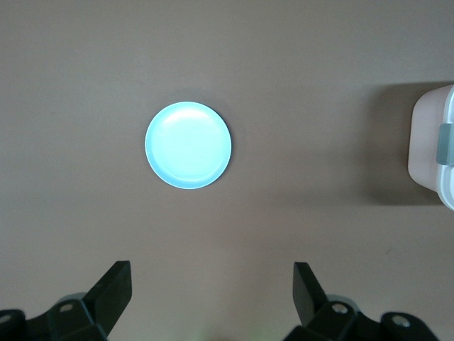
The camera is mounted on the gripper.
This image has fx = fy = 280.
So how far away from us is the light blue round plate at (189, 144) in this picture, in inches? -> 23.3 in
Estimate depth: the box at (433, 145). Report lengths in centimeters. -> 47.3 cm
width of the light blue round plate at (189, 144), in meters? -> 0.185 m
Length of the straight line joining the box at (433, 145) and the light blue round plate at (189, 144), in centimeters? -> 45.7 cm
